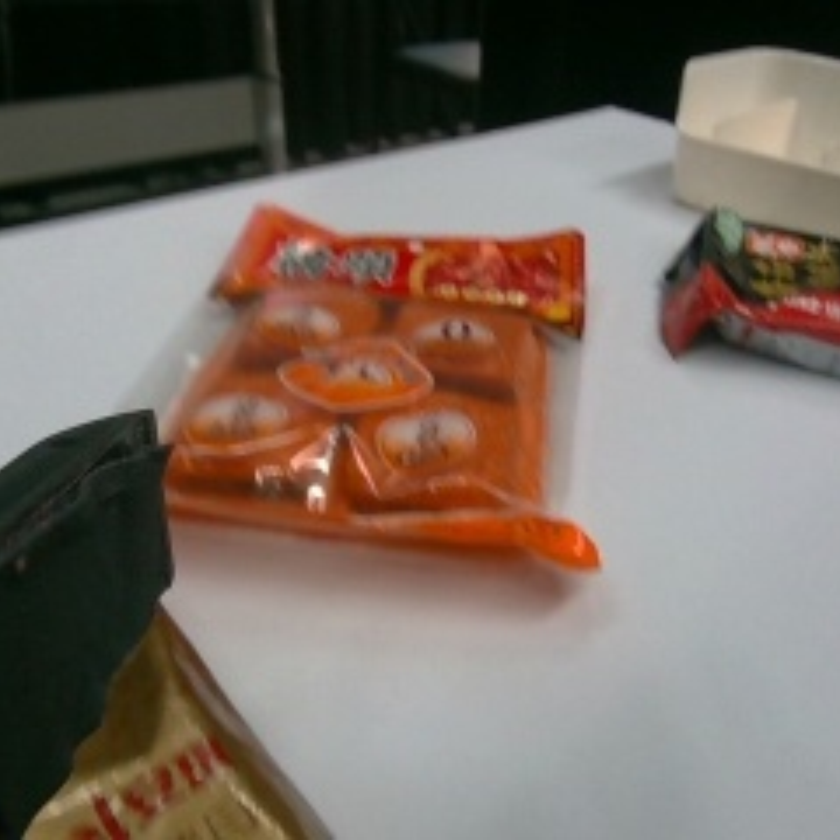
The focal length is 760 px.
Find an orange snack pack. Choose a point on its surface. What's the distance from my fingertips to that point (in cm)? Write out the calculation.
Where the fingertips would meet: at (520, 471), depth ≈ 11.4 cm
Orange snack pack: at (519, 274), depth ≈ 40.4 cm
Forward = object depth - fingertip depth = 40.4 - 11.4 = 29.0 cm
Right of the fingertips ≈ 2.5 cm
Down from the fingertips ≈ -8.5 cm
Distance = √(forward² + right² + down²) = √(29.0² + 2.5² + (-8.5)²) = 30.3 cm
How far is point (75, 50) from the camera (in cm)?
180.5
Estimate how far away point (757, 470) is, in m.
0.300
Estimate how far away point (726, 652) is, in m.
0.226
